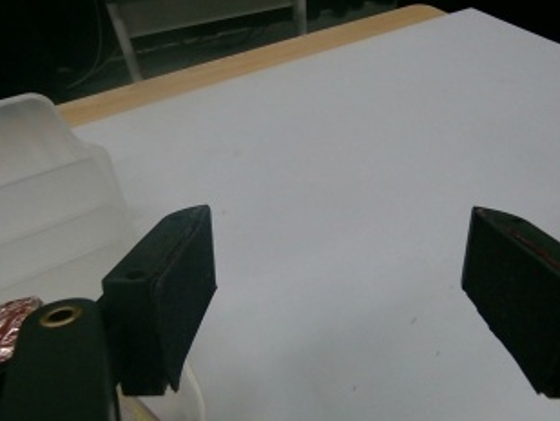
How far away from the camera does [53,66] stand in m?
1.324

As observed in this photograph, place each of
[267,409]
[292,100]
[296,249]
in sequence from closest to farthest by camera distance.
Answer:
[267,409]
[296,249]
[292,100]

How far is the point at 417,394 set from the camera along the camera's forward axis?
199 millimetres

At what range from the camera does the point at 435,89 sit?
0.392 metres

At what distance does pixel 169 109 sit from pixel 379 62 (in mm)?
236

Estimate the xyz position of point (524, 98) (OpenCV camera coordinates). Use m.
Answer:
(0.243, -0.111, 0.374)

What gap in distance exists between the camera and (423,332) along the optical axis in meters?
0.220

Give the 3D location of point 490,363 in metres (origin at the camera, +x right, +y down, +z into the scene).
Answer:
(0.114, 0.083, 0.206)

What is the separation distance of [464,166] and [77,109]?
39.4 centimetres

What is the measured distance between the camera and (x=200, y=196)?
0.307 m

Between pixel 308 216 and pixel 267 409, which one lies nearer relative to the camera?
pixel 267 409

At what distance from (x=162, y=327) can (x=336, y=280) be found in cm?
18.9

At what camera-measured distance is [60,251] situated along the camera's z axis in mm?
213

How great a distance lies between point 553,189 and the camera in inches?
11.37

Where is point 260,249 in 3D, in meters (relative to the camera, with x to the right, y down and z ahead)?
(-0.013, 0.027, 0.269)

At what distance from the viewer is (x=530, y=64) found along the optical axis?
0.420m

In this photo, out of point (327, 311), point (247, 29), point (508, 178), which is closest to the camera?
point (327, 311)

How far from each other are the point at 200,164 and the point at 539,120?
12.21 inches

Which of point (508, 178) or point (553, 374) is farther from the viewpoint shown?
point (508, 178)

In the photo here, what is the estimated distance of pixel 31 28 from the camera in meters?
1.229

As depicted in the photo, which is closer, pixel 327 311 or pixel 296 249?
pixel 327 311

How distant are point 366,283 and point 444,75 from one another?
0.283m

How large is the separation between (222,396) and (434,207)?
0.629ft
